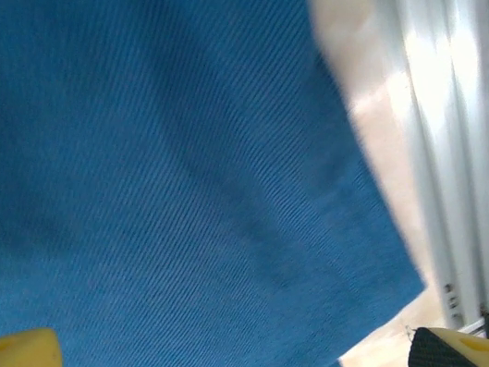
Query: pointing line of jaws within 3 cm of the hem @ (374, 261)
Yes or no?
Result: no
Query: Approach-axis distance from fingertips to the hem @ (374, 261), please. Tell me briefly.
Result: About 5.3 cm.
